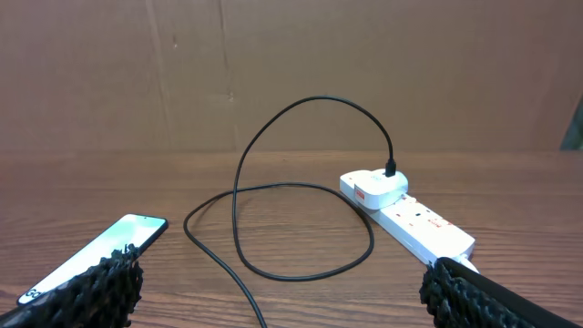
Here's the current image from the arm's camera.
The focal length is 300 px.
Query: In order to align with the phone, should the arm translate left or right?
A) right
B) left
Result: B)
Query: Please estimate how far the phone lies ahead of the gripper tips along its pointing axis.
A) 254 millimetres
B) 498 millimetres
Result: A)
